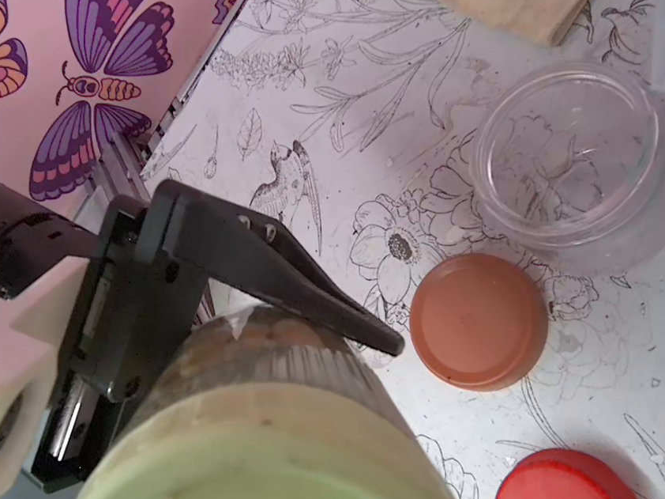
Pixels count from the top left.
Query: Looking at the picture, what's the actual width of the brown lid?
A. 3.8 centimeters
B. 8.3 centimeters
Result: B
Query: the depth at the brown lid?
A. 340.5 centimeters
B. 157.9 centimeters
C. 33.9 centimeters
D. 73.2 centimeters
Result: C
